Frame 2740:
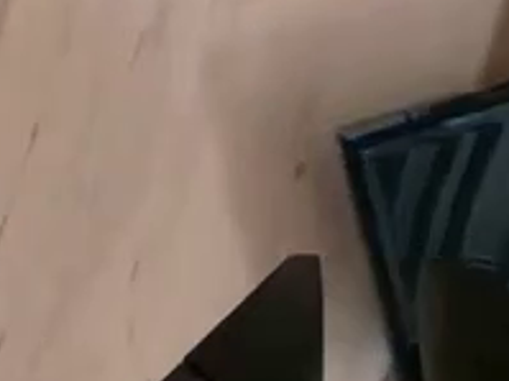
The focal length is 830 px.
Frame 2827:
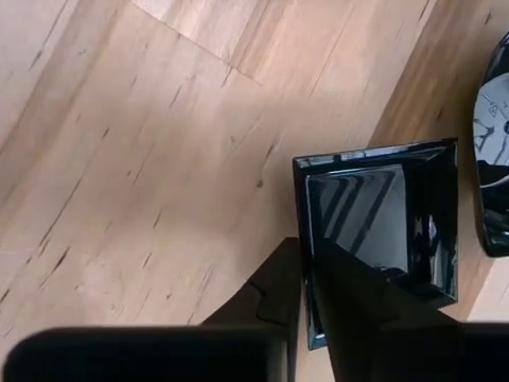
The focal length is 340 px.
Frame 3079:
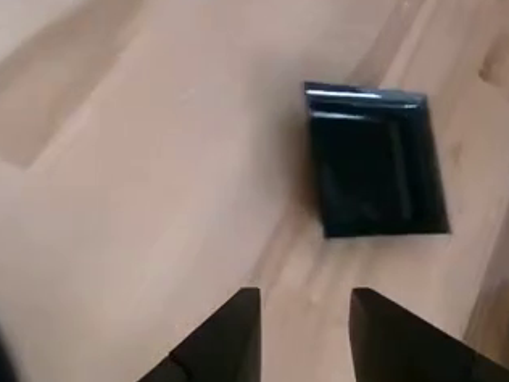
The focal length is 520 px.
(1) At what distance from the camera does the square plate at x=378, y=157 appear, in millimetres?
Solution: around 220 mm
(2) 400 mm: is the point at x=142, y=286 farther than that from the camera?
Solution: no
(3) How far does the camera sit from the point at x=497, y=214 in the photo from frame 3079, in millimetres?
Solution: around 249 mm
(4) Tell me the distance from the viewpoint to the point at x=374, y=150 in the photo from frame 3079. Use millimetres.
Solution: around 220 mm
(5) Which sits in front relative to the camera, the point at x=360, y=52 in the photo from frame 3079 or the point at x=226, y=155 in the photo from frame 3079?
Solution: the point at x=226, y=155 in the photo from frame 3079
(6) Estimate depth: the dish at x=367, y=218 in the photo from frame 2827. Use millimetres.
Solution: around 115 mm
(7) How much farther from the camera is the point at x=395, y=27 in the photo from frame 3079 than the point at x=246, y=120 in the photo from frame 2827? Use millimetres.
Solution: 147 mm
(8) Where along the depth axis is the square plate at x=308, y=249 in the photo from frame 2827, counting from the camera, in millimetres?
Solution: around 100 mm
